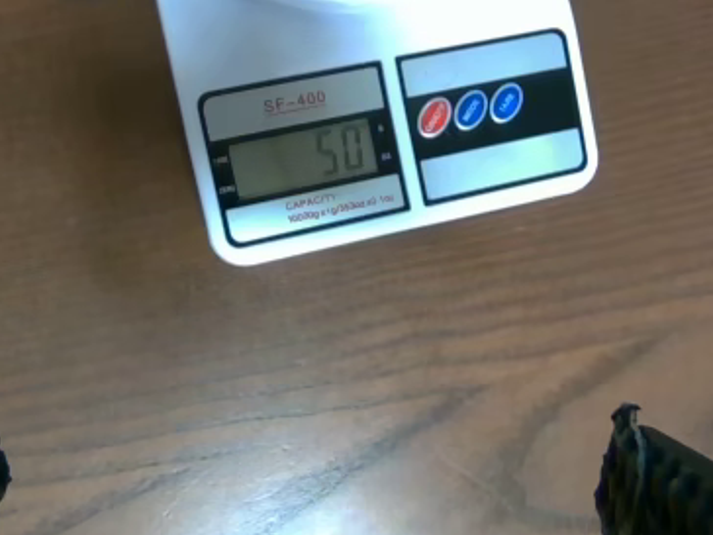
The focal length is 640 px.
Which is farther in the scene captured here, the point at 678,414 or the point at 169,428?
the point at 678,414

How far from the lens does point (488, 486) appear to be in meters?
0.251

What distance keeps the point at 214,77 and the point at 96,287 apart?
0.285ft

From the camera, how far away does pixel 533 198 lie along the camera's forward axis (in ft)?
0.802

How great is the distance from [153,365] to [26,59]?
0.123 metres

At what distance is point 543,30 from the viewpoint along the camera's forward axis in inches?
9.45

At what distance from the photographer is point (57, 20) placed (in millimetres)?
226

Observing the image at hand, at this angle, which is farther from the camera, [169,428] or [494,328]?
[494,328]

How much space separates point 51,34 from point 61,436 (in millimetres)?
148

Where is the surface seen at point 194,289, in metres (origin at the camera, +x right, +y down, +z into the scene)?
(-0.060, 0.008, 0.233)

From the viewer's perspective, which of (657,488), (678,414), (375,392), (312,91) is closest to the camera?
(657,488)

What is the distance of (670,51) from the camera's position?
0.902 feet

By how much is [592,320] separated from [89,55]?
221 millimetres

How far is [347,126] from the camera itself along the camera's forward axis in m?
0.226

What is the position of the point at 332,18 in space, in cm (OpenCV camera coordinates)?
(-0.9, -8.9, 22.3)

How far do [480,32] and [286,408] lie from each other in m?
0.157

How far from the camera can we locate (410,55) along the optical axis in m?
0.230

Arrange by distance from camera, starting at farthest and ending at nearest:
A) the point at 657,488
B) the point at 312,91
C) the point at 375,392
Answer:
the point at 375,392 > the point at 312,91 > the point at 657,488

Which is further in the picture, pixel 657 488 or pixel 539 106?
pixel 539 106

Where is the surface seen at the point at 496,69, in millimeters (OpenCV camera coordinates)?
(51, -74, 237)

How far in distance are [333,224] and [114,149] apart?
8.6 cm

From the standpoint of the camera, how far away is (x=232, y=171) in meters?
0.218

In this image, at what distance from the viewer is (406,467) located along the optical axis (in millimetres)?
246
